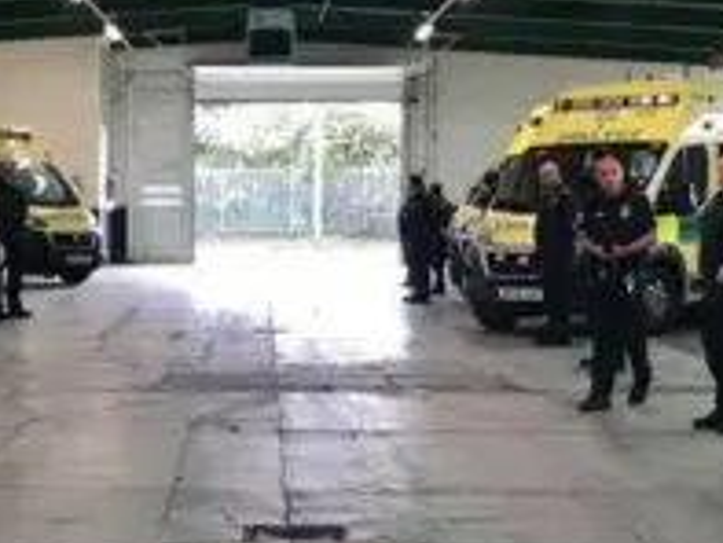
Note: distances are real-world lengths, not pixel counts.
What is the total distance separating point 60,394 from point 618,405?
3.91m

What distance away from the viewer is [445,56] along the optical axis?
3714 cm

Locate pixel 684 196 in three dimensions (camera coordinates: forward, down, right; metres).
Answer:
(17.98, -0.73, 3.13)

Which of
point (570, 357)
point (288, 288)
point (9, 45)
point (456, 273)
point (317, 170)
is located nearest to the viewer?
point (570, 357)

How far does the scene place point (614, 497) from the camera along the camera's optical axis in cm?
877

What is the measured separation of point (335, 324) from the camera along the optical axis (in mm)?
19843

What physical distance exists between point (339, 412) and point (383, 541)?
4.36m

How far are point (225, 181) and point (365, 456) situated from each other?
40439 mm

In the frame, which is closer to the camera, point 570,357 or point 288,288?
point 570,357

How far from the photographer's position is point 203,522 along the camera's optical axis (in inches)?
313

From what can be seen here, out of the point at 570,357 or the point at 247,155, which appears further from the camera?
the point at 247,155

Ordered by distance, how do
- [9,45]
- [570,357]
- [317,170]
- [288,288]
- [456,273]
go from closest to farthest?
[570,357] → [456,273] → [288,288] → [9,45] → [317,170]

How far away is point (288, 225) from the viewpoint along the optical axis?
1965 inches

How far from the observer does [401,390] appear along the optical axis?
13.2m

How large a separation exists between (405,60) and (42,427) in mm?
27008

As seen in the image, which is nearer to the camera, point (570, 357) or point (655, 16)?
point (570, 357)

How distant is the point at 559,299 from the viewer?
17.1m

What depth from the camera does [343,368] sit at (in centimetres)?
1488

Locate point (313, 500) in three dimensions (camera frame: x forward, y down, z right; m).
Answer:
(8.59, 1.09, -0.23)

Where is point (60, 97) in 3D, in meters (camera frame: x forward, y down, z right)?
(33.87, -3.29, -5.68)

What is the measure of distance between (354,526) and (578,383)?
6.15 meters

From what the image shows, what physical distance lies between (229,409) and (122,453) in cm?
215

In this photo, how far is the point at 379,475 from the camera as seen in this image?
9.39 m
